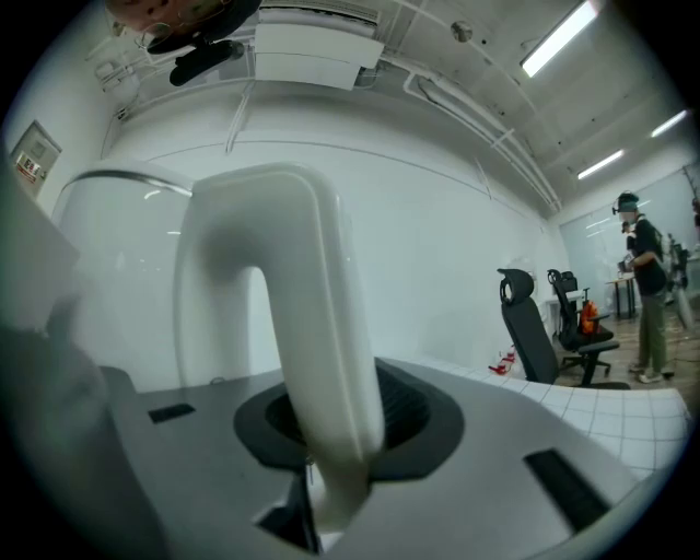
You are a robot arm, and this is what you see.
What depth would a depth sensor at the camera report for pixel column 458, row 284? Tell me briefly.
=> 102.5 cm, roughly.
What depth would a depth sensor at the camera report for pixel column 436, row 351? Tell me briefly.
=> 88.1 cm, roughly.
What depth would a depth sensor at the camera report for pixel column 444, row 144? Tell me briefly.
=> 139.5 cm, roughly.
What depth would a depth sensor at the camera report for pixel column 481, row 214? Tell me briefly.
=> 128.9 cm, roughly.
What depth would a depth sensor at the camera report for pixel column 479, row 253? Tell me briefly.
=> 116.1 cm, roughly.
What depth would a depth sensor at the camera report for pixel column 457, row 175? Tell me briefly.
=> 131.3 cm, roughly.
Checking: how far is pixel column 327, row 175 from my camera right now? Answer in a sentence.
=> Pixel column 327, row 175 sits about 91.8 cm away.
